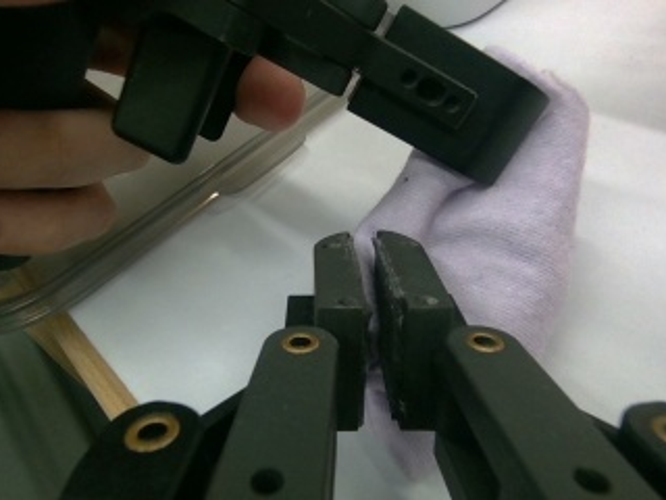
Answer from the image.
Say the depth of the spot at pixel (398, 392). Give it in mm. roughly 77 mm
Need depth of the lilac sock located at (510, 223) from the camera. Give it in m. roughly 0.102 m
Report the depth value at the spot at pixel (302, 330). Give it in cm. roughly 7.1 cm
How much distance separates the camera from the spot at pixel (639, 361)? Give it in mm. roughly 108 mm
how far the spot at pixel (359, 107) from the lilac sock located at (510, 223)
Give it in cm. roughly 4.3 cm
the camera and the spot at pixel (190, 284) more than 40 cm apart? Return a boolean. false
